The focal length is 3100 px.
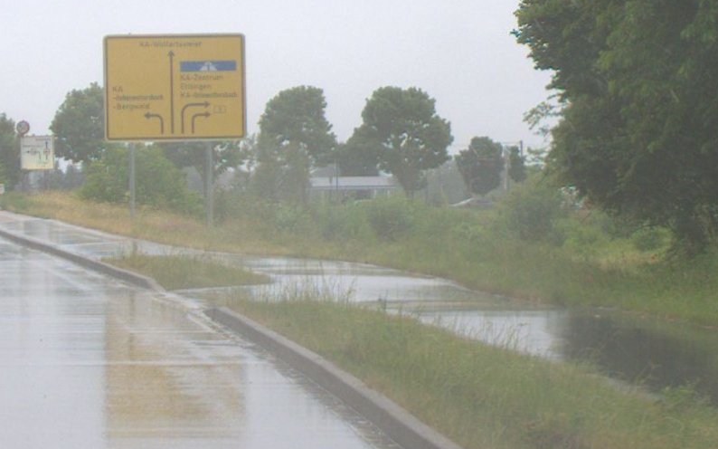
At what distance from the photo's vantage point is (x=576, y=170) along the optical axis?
63.2 meters

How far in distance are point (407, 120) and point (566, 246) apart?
34544 mm

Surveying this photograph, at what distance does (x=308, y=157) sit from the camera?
259ft

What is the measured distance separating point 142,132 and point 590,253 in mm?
38611

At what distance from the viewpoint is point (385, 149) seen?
259 ft

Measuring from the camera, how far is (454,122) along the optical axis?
78786 millimetres

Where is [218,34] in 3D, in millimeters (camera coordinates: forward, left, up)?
(78744, 3573, 4795)

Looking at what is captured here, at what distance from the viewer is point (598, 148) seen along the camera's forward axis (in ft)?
186

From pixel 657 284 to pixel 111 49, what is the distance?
46341 millimetres

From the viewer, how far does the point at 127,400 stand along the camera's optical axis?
7856 centimetres

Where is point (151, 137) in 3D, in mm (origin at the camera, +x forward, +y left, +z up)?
(78620, 5269, 2196)

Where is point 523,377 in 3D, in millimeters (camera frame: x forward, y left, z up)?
(19115, -1008, -931)

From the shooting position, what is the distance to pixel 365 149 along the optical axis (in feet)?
259

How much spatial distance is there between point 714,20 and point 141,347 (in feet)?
146

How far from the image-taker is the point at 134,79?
78.5 metres

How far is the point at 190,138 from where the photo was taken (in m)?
78.7

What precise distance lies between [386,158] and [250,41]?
456 cm
